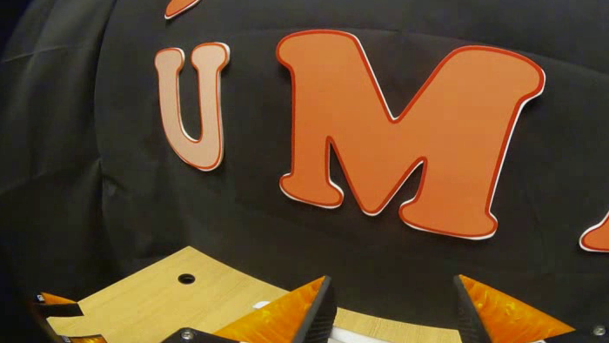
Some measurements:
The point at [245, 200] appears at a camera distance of 53 cm.
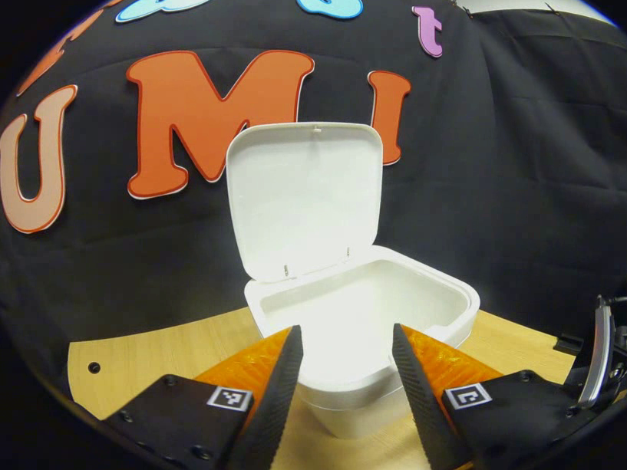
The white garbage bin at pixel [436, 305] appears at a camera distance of 26 cm.
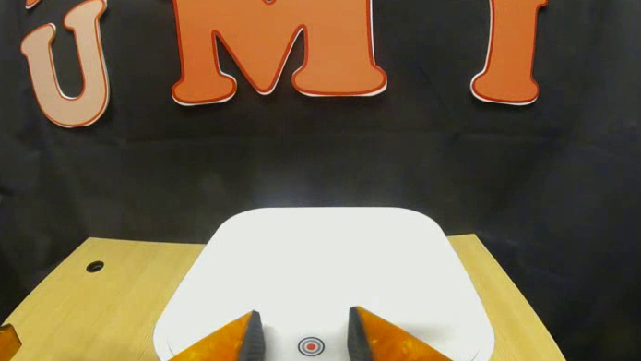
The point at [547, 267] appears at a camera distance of 54 cm.
